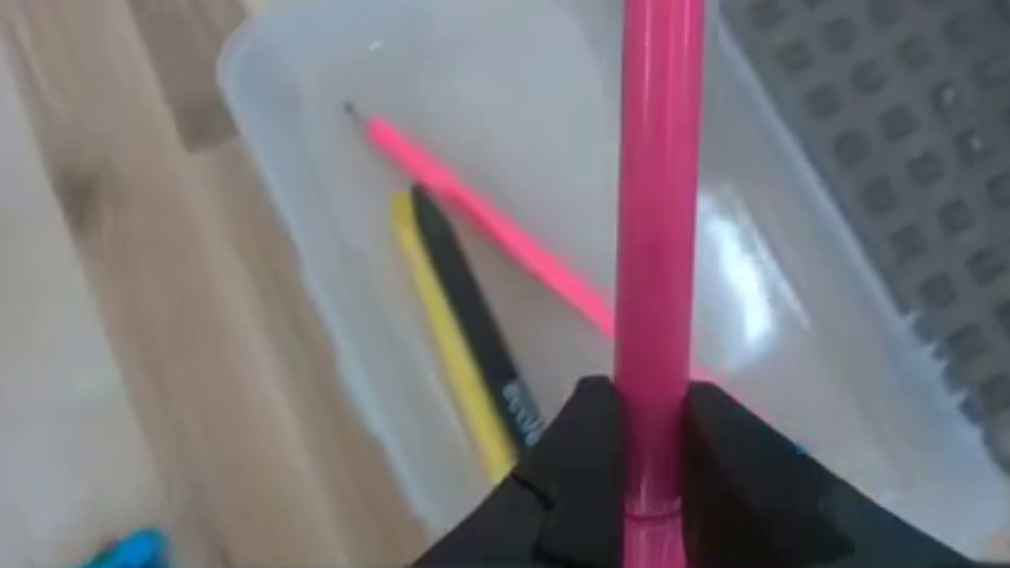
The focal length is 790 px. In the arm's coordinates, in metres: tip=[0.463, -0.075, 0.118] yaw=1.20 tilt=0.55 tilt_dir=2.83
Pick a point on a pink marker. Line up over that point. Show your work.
Pink marker: pixel (659, 151)
Spot straight below the gripper: (612, 417)
Gap right in the image ~ 0.001 m
Gap up in the image ~ 0.030 m
Image right, in the arm's axes = (cos(yaw), sin(yaw)) = (cos(1.20), sin(1.20)) = (0.362, 0.932)
Image up, in the arm's axes = (-sin(yaw), cos(yaw)) = (-0.932, 0.362)
Move = gap right * image right + gap up * image up = 0.001 * (0.362, 0.932) + 0.030 * (-0.932, 0.362) = (-0.028, 0.012) m
Goal = tip + move = (0.463, -0.075) + (-0.028, 0.012) = (0.435, -0.063) m
Length of the move = sqrt((-0.028)**2 + 0.012**2) = 0.030 m
Lined up to begin with (within 0.02 m)? 0.030 >= 0.02, so no
